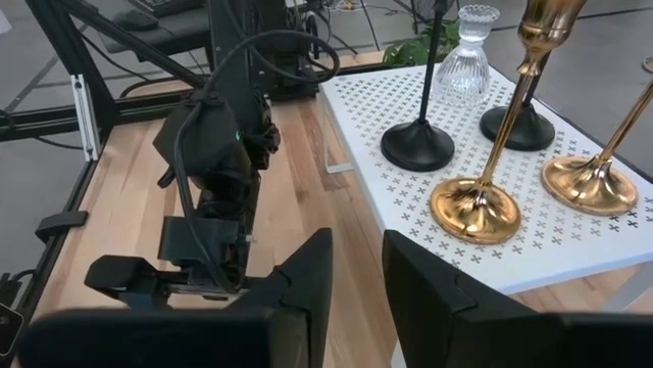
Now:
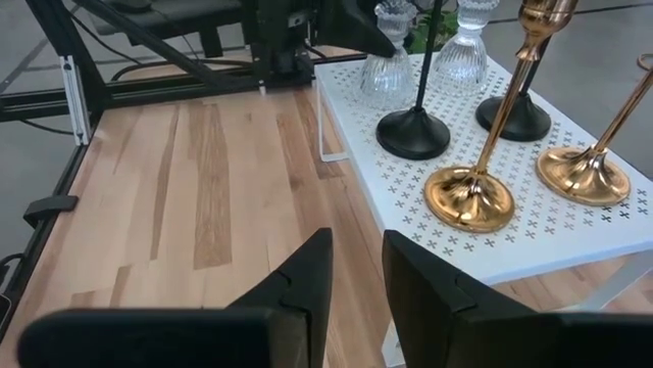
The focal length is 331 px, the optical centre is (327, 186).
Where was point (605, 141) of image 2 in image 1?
[610, 150]
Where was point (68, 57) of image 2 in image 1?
[79, 76]
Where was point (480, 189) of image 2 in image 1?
[485, 201]
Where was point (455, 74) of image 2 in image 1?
[458, 85]
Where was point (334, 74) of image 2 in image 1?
[338, 87]
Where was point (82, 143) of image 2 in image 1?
[91, 159]
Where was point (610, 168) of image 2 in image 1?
[616, 176]
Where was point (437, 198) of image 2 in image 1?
[442, 210]
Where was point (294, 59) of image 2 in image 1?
[298, 72]
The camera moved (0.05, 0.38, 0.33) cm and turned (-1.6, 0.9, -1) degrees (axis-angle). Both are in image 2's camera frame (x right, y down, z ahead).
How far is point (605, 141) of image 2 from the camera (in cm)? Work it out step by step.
Match in image 1: (610, 150)
Lens distortion: small
Without the rotation = (610, 150) rotated by (1.6, -0.9, 1) degrees = (603, 146)
Parallax in y = 146 - 141 = 5 px, too small to triangulate
Estimated depth ~ 25.1 cm
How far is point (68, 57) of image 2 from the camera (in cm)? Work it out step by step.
Match in image 1: (79, 76)
Lens distortion: small
Without the rotation = (79, 76) rotated by (1.6, -0.9, 1) degrees = (70, 60)
Parallax in y = 60 - 57 = 3 px, too small to triangulate
Estimated depth ~ 58.3 cm
